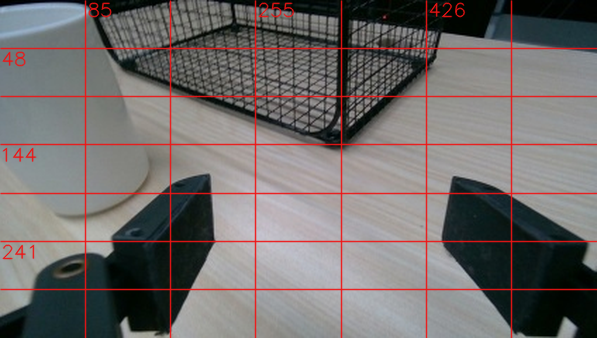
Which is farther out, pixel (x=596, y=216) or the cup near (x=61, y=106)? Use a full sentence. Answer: Given pixel (x=596, y=216) and the cup near (x=61, y=106), the farther one from the lens is pixel (x=596, y=216).
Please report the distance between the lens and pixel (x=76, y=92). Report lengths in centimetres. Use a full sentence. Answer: The distance between the camera and pixel (x=76, y=92) comes out to 14.6cm.
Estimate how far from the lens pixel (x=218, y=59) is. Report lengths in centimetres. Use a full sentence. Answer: The distance from the camera to pixel (x=218, y=59) is 37.9cm.
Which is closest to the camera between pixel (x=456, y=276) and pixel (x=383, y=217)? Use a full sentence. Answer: When pixel (x=456, y=276) and pixel (x=383, y=217) are compared by distance to the camera, the closer is pixel (x=456, y=276).
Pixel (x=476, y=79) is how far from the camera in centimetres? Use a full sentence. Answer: Looking through the camera, pixel (x=476, y=79) is about 31.5cm away.
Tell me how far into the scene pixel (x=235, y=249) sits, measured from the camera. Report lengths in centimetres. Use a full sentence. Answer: Pixel (x=235, y=249) has a depth from the camera of 16.2cm.
